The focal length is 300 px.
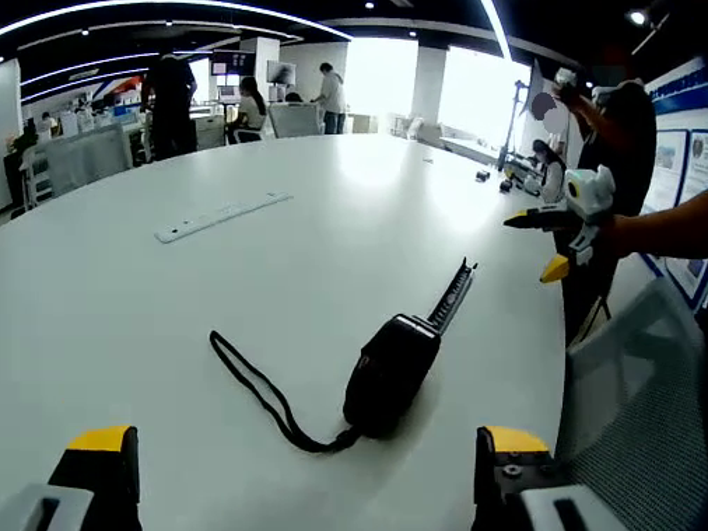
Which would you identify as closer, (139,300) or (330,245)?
(139,300)

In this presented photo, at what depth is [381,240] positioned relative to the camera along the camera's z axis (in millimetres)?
496

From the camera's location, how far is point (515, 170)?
144.6cm

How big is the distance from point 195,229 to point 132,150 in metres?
2.849

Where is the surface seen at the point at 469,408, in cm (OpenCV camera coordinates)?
(11.4, 13.1, 24.2)

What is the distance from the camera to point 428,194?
814 millimetres

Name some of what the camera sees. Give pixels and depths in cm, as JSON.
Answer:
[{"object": "black case", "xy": [392, 367], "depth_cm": 18.6}]

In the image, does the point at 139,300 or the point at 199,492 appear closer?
the point at 199,492

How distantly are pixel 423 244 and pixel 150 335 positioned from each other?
0.439 metres

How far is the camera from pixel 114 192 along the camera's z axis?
1.848 ft

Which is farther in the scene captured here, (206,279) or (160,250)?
(160,250)

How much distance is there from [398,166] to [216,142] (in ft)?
8.923

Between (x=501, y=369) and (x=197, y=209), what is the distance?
1.830 feet

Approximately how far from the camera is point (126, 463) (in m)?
0.058

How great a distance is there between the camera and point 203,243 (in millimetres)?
404

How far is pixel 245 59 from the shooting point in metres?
2.895

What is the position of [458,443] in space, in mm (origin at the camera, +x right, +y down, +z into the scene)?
(95, 148, 209)

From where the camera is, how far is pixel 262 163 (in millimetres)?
834
